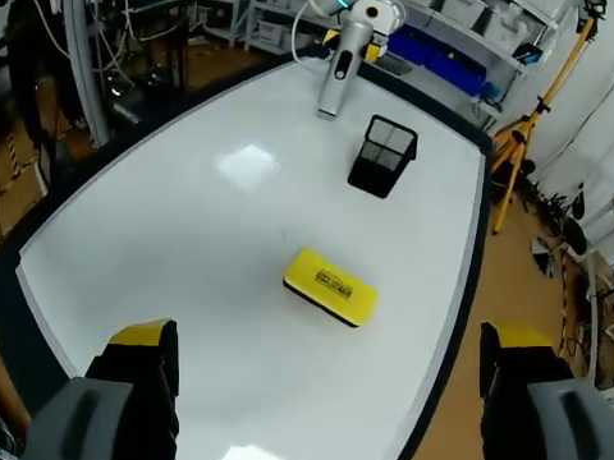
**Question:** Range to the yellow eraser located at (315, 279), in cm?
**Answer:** About 30 cm

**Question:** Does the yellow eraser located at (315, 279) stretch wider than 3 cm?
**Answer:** Yes

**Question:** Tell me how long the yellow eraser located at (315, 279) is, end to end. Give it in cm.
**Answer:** About 11 cm

